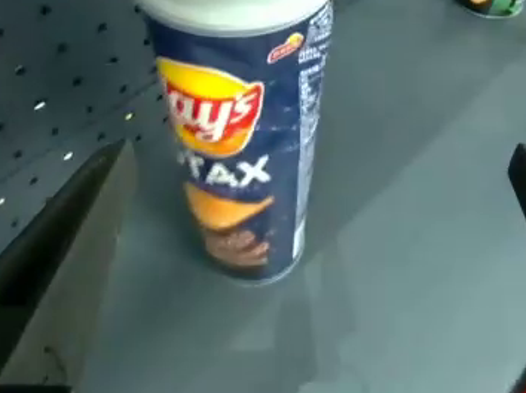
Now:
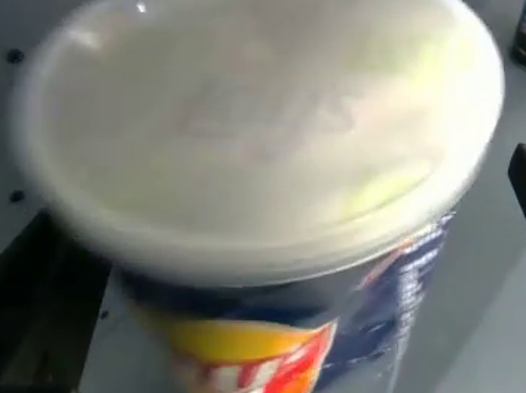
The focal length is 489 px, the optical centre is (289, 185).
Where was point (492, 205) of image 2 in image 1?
[413, 108]
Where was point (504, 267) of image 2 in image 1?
[412, 152]
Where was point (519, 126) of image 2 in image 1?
[447, 52]
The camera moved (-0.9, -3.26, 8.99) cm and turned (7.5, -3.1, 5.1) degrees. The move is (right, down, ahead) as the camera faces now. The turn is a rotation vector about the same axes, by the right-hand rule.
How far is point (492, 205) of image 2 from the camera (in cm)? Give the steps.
Match in image 1: (413, 108)
Lens distortion: small
With the camera's turn undone = (413, 108) rotated by (-7.5, 3.1, -5.1) degrees = (435, 160)
Disparity in x = 435 - 492 = -57 px
Pixels from centre = 435 - 289 = 146 px
Depth = (focal length * move right - pixels from centre * move ahead) / disparity = (489 * (-0.9) - 146 * 8.99) / (-57) = (-440.1 - 1312.54) / (-57) = -1752.64 / (-57) = 30.7 cm
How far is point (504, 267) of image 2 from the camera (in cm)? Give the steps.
Match in image 1: (412, 152)
Lens distortion: small
With the camera's turn undone = (412, 152) rotated by (-7.5, 3.1, -5.1) degrees = (440, 204)
Disparity in x = 440 - 504 = -64 px
Pixels from centre = 440 - 289 = 151 px
Depth = (focal length * move right - pixels from centre * move ahead) / disparity = (489 * (-0.9) - 151 * 8.99) / (-64) = (-440.1 - 1357.49) / (-64) = -1797.59 / (-64) = 28.1 cm
